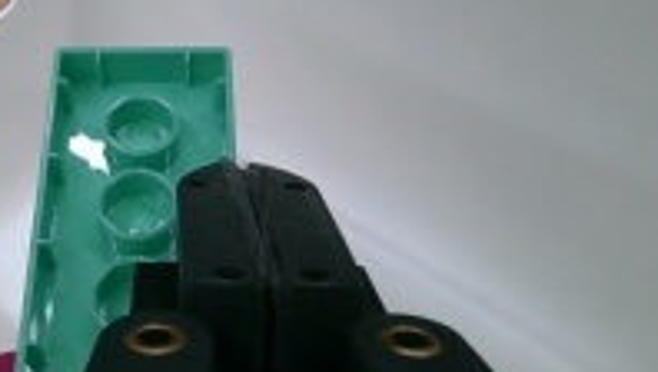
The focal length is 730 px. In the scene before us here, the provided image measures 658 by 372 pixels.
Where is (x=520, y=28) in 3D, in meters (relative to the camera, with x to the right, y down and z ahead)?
(0.048, -0.041, 0.203)

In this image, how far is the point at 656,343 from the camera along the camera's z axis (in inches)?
9.45

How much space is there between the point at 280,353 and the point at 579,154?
0.512 feet

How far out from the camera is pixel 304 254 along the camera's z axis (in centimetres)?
8.7

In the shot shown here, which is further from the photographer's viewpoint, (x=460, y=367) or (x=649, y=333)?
(x=649, y=333)

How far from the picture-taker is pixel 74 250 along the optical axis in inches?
4.86

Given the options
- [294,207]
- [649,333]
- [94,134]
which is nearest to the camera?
[294,207]

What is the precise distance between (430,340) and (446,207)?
0.619 ft

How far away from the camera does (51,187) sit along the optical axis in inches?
5.08

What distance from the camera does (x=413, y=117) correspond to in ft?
0.798

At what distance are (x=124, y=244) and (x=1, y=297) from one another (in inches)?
6.85

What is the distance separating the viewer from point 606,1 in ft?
0.613

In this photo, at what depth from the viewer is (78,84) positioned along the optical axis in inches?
6.17

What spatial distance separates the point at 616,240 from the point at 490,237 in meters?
0.043

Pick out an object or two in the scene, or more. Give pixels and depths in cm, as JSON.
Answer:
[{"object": "green brick", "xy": [121, 204], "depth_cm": 13.2}]

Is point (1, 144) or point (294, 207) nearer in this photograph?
point (294, 207)

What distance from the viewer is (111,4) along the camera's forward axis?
269mm

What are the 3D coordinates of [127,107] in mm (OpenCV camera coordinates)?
(-41, -16, 145)
